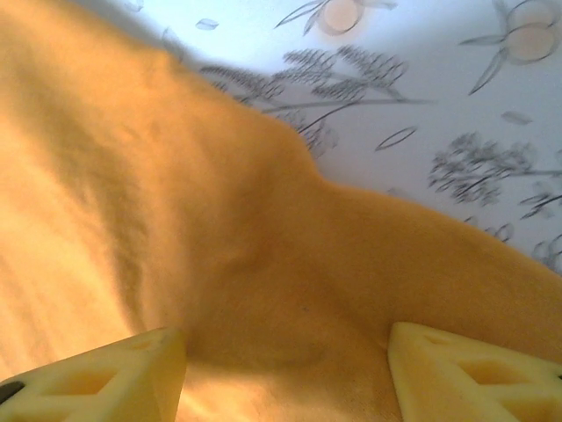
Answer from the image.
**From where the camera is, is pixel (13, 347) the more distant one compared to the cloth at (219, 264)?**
yes

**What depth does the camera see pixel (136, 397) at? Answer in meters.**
The camera is 0.065 meters from pixel (136, 397).

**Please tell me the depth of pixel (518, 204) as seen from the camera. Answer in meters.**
0.084 meters.

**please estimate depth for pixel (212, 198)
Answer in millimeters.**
I'd estimate 106 millimeters.

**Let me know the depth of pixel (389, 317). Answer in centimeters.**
9.2 centimeters from the camera.

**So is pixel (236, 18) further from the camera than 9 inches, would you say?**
no

